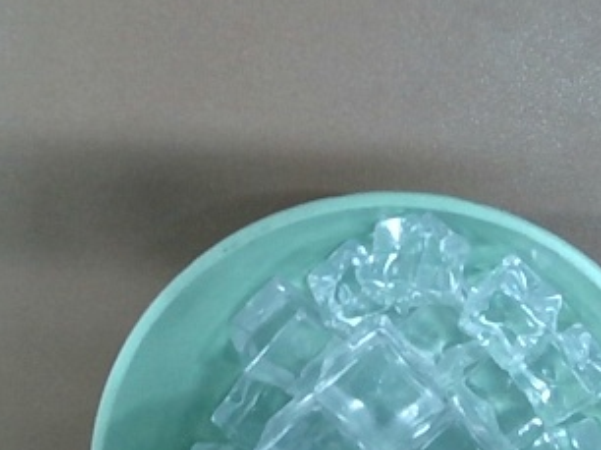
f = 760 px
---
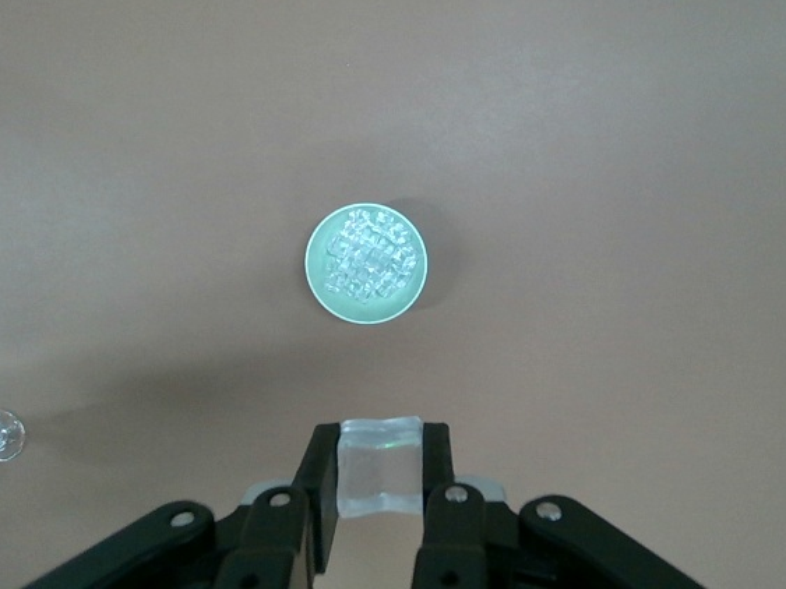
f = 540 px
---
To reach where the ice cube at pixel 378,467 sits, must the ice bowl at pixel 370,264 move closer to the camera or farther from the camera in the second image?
closer
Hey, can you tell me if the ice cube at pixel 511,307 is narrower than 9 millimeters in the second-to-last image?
no
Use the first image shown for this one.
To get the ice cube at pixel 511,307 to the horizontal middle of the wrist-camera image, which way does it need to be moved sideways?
left
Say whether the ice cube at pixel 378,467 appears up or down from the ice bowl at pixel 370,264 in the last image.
down
